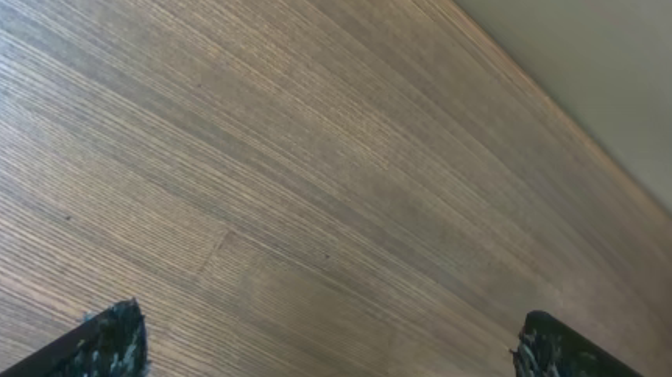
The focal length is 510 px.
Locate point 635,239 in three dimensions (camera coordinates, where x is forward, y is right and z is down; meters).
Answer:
(0.583, 0.346, 0.059)

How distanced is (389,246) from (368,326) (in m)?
0.067

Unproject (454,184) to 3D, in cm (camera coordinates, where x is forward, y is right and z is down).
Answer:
(46.3, 10.8, -0.4)

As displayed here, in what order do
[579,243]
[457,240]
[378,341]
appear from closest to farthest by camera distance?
[378,341], [457,240], [579,243]

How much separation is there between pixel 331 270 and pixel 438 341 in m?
0.127

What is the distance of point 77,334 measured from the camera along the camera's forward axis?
0.079 metres

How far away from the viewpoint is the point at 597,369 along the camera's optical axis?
7.2 centimetres

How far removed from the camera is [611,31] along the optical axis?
0.413 meters

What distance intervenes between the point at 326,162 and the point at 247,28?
12.0 cm

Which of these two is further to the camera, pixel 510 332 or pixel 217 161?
pixel 510 332

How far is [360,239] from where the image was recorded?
41.8 centimetres

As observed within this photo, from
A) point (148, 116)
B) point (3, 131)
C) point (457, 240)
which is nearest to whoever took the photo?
point (3, 131)

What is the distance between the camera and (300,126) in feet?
1.293

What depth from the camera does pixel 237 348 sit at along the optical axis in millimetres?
371

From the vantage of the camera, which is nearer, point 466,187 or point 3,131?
point 3,131

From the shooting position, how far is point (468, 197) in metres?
0.471

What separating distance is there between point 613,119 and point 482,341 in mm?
263

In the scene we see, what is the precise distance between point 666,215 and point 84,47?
64.9cm

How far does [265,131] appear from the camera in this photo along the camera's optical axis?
1.251 feet

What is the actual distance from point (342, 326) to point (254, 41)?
0.764 feet

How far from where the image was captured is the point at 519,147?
1.643 feet

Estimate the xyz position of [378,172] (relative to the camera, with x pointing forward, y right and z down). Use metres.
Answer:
(0.426, 0.035, -0.014)

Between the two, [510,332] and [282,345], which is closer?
[282,345]
